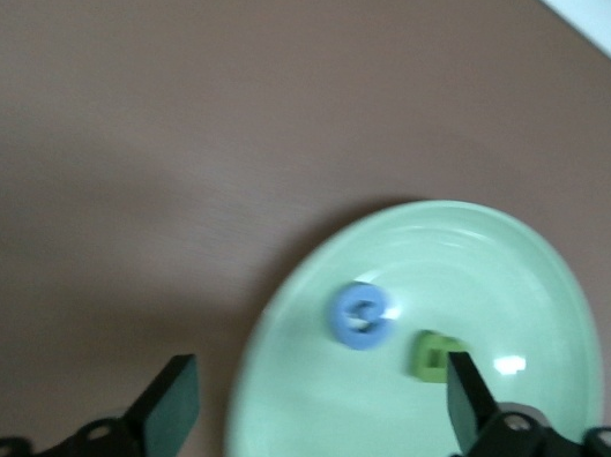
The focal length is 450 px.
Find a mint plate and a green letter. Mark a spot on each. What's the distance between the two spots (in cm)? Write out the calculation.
Mint plate: pixel (534, 268), depth: about 23.9 cm
Green letter: pixel (437, 356), depth: about 22.6 cm
Gap in the image plane: about 6.9 cm
Depth gap = 23.9 - 22.6 = 1.3 cm
Distance = sqrt(gap in the image plane^2 + depth gap^2) = sqrt(6.9^2 + 1.3^2) = 7.0 cm
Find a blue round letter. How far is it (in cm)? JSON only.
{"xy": [360, 315], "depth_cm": 20.8}
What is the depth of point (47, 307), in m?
0.171
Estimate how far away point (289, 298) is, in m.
0.187
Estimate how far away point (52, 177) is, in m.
0.174
